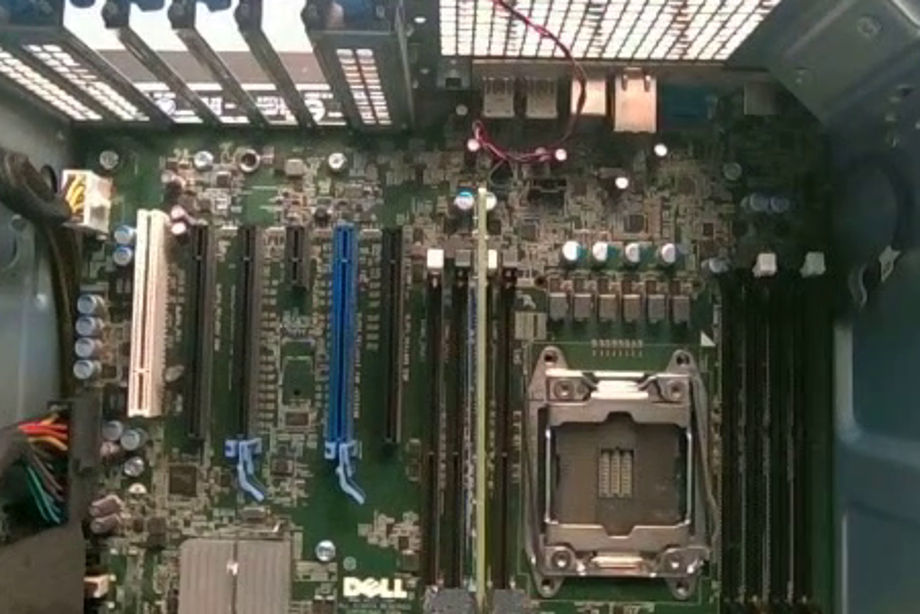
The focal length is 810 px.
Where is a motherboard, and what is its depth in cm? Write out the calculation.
Pixel: (405, 367)
Edges: (104, 437), (827, 403)
Size in pixels = √((827 − 104)² + (437 − 403)²) = 724 px
Actual size ≈ 30.4 cm
Depth = focal length × actual size ÷ size in pixels = 810 × 30.4 ÷ 724 = 34.0 cm
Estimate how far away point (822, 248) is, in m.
0.342
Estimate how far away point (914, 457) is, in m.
0.281
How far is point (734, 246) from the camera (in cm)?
34.4
